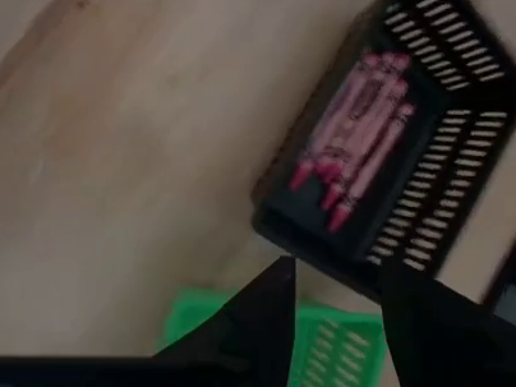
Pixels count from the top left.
Q1. How far ahead of the fingertips is the black slotted basket at <454, 151>, measured along the gripper's pointing direction, in cm? Use a full sentence.
A1. Moving straight along its axis, the tool tip reaches the level of the black slotted basket at <454, 151> after 15.4 cm.

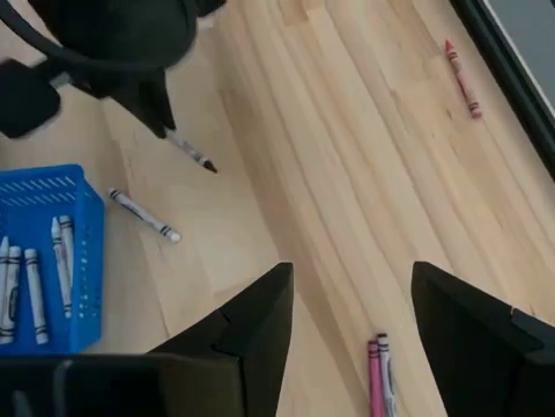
Q2. How far ahead of the fingertips is the red crayon at <461, 79>, measured along the gripper's pointing direction, in cm? Use a full sentence.
A2. Moving straight along its axis, the tool tip reaches the level of the red crayon at <461, 79> after 31.4 cm.

